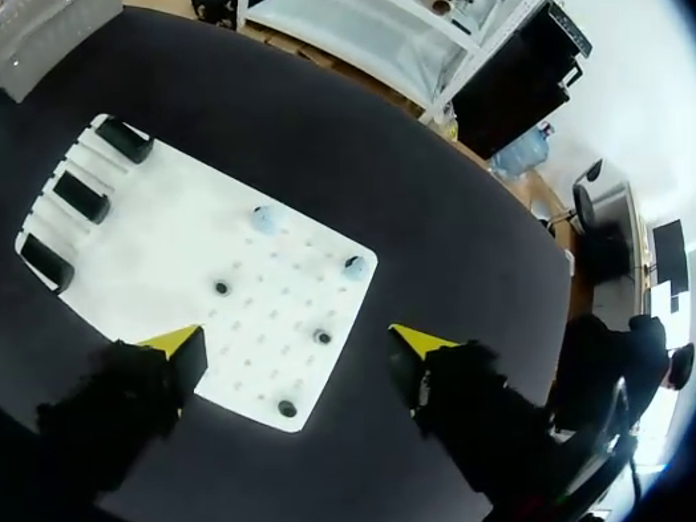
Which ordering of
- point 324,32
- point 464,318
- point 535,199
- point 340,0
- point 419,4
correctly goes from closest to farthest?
point 464,318
point 419,4
point 324,32
point 340,0
point 535,199

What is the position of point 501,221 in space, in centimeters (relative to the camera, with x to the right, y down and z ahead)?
(19.8, -4.5, 31.9)

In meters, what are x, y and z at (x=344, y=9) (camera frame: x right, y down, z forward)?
(0.051, -1.462, 1.165)

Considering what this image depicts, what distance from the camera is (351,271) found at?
0.726 ft

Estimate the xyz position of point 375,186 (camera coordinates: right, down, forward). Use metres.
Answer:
(0.026, -0.068, 0.254)

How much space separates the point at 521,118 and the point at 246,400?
61.50 inches

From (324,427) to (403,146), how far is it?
0.28 metres

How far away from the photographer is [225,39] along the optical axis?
0.748 ft

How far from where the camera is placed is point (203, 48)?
8.51 inches

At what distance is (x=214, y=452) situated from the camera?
0.16 m

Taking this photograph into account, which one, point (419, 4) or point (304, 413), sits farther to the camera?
point (419, 4)

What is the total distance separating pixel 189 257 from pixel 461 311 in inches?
9.91

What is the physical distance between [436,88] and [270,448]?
159.8 cm

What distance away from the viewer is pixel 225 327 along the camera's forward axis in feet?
0.60

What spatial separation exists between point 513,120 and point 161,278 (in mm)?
1572

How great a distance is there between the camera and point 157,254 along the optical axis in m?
0.17

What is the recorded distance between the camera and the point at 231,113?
0.21m

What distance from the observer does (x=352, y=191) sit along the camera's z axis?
24.4 centimetres

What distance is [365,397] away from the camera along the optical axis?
8.51 inches

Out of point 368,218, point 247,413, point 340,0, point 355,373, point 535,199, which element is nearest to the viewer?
point 247,413

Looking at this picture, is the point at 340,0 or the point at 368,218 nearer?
the point at 368,218

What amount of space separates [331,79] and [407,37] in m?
1.57
